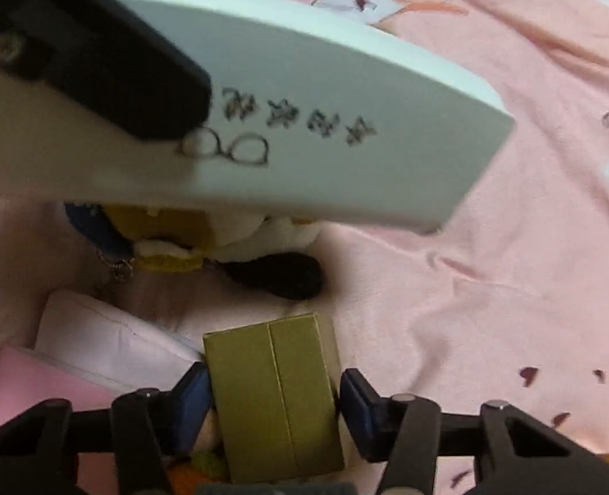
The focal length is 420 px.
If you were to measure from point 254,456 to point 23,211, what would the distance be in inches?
5.48

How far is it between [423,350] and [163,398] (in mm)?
146

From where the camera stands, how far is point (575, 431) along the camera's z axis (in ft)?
0.682

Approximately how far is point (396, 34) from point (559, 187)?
6.46 inches

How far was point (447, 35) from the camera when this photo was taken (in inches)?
11.59

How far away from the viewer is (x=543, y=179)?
0.874 feet

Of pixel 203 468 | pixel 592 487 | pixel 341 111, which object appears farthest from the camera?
pixel 203 468

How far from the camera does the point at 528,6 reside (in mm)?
310

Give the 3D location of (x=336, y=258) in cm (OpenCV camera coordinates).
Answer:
(1.7, 0.6, 22.6)

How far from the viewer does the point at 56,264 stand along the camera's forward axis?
16.9 cm

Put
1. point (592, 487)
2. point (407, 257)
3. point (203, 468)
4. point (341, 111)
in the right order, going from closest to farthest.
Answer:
1. point (592, 487)
2. point (341, 111)
3. point (203, 468)
4. point (407, 257)

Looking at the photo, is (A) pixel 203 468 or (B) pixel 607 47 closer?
(A) pixel 203 468

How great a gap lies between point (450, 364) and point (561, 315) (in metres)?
0.091

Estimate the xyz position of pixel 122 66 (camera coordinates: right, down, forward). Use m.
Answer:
(-0.030, -0.031, 0.063)

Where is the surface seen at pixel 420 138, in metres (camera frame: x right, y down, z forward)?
(0.033, -0.031, 0.117)

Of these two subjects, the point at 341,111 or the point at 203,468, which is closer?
the point at 341,111

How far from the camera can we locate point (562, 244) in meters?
0.258

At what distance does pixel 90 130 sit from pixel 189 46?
0.027m

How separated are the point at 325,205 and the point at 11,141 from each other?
0.085m

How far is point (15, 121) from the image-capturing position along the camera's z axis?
0.236ft

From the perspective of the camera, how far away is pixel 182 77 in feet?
0.226

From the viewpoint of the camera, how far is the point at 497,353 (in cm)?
21.2

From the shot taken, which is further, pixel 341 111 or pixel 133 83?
pixel 341 111
